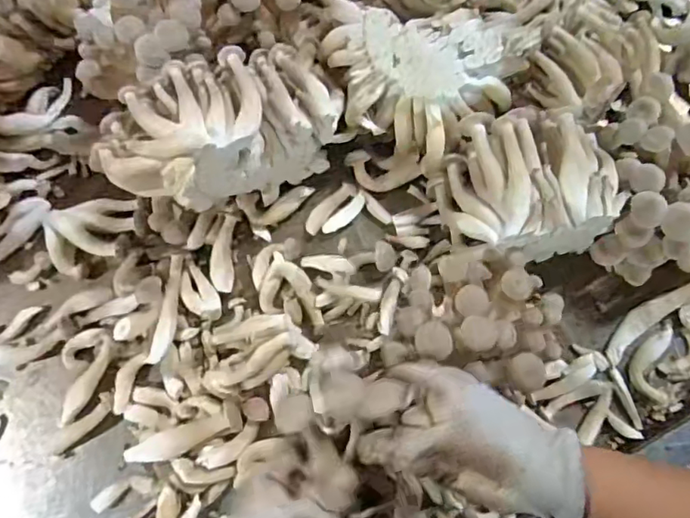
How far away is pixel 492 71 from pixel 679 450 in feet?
1.15

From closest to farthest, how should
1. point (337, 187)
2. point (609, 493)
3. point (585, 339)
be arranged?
1. point (609, 493)
2. point (585, 339)
3. point (337, 187)

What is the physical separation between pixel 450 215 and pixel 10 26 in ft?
1.48

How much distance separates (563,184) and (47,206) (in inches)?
19.06

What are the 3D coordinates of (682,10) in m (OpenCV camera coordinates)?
(0.349, -0.256, 0.544)

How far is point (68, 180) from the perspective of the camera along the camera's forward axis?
583 mm

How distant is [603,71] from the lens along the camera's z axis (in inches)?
18.34

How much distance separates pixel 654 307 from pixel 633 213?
105mm

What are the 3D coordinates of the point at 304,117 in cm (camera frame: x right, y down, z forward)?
(-3.2, -11.6, 45.6)

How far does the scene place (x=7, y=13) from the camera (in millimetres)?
539

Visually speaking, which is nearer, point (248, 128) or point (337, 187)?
point (248, 128)

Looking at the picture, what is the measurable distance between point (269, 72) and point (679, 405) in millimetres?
449

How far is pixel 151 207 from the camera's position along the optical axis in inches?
21.49

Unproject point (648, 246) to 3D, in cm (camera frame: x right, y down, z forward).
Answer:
(25.0, -1.0, 44.8)

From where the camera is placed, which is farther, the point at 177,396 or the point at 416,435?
the point at 177,396

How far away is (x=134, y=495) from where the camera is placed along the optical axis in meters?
0.53

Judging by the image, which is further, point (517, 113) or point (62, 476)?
point (62, 476)

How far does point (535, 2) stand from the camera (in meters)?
0.55

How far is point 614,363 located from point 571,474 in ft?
0.73

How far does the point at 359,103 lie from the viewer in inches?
18.93

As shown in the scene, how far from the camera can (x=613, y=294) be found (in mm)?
502

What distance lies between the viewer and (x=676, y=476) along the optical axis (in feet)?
1.03

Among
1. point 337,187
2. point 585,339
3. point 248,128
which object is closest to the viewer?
point 248,128
